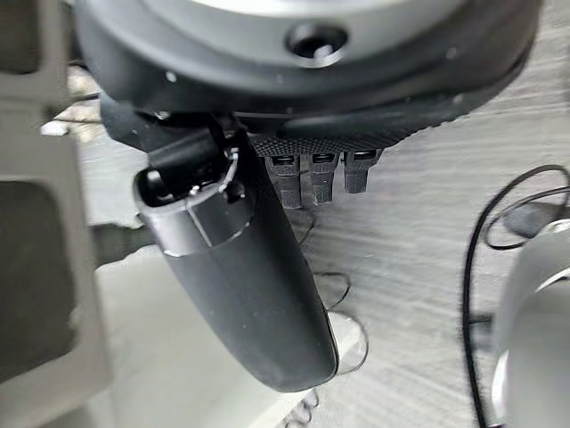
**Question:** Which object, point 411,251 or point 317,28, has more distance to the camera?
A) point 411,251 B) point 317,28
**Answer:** A) point 411,251

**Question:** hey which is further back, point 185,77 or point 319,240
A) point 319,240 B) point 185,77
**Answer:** A) point 319,240

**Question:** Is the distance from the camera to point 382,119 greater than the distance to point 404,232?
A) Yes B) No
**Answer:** B) No

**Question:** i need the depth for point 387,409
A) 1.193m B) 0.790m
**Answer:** B) 0.790m

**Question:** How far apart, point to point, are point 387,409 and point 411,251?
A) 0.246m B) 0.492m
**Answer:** B) 0.492m

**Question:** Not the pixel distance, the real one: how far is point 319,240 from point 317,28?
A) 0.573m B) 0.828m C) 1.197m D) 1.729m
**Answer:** B) 0.828m

